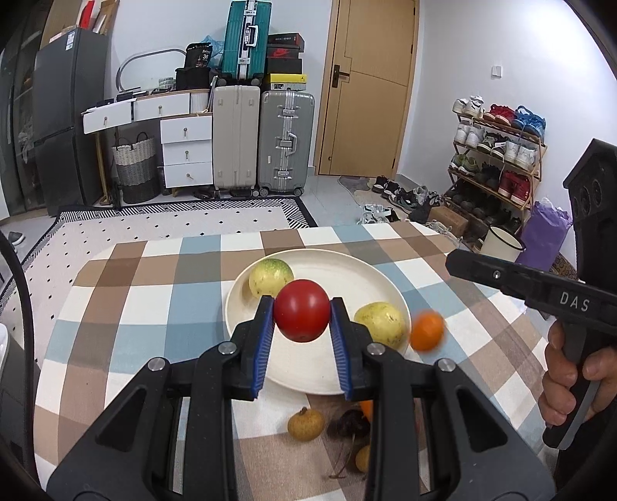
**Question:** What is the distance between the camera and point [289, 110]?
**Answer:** Close to 62.7 in.

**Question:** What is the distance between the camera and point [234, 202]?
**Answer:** Close to 69.8 in.

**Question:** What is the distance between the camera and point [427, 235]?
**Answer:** Close to 19.8 in.

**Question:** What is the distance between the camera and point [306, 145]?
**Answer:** Close to 71.1 in.

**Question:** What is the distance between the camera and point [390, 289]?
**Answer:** Close to 11.7 in.

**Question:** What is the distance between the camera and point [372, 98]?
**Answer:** Close to 91.2 in.

